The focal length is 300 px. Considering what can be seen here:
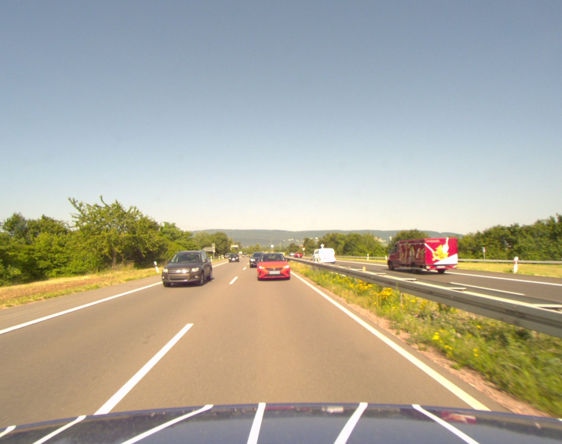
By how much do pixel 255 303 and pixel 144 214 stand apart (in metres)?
31.6

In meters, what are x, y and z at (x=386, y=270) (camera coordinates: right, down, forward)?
(8.50, 4.07, 24.96)

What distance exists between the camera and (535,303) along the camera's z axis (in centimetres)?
992

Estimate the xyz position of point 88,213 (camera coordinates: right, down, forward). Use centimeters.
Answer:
(-2118, -93, 3171)

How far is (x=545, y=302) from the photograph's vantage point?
10.0m

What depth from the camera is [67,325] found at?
6669mm

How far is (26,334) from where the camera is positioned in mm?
5980

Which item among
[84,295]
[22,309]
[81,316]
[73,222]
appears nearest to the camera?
[81,316]

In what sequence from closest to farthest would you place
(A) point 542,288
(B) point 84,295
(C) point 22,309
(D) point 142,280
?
1. (C) point 22,309
2. (B) point 84,295
3. (A) point 542,288
4. (D) point 142,280

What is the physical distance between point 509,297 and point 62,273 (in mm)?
39339

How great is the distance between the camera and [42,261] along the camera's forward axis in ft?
99.5

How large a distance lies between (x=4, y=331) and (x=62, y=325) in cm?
118

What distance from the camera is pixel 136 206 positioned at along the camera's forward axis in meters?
35.5

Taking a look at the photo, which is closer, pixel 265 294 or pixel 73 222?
pixel 265 294

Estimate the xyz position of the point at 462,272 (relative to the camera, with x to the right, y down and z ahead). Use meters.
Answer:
(9.86, 2.82, 16.95)

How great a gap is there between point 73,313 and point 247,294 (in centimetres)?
569

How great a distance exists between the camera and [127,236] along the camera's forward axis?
30886 millimetres

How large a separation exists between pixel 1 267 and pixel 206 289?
22383 mm

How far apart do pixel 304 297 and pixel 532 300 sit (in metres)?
7.68

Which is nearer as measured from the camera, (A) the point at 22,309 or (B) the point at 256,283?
(A) the point at 22,309

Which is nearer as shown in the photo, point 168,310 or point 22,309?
point 168,310

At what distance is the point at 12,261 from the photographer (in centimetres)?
2590

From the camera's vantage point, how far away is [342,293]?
10.2 meters
